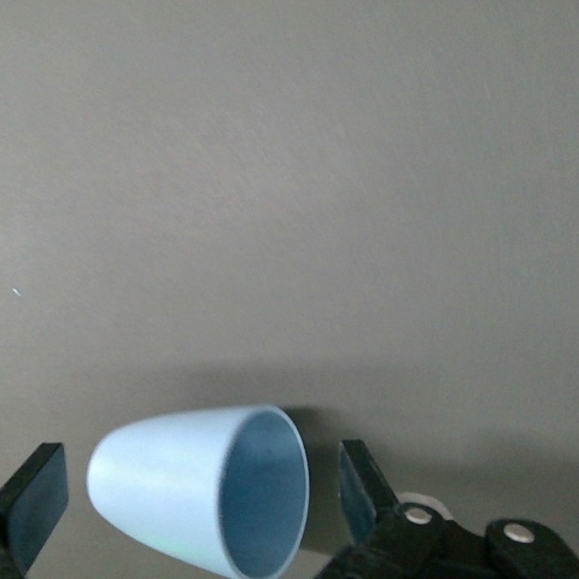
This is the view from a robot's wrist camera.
The horizontal and vertical correction to target the cup is 0 cm to the left and 2 cm down.
Along the gripper's pointing direction, the cup lies ahead of the fingertips by 3 cm.
